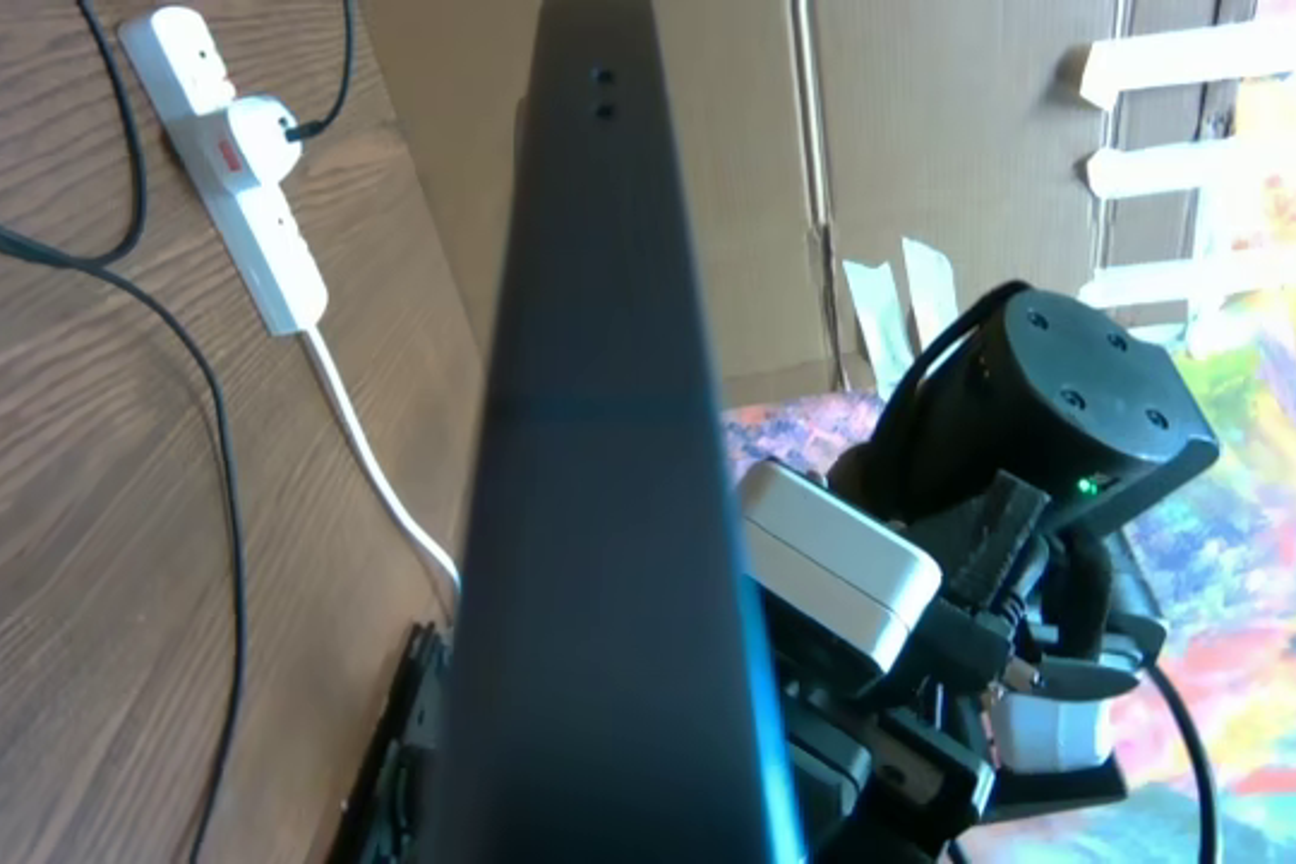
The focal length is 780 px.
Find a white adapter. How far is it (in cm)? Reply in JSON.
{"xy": [226, 130], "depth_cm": 46.0}
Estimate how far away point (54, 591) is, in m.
0.347
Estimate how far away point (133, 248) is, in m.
0.428
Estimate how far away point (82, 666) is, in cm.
35.4
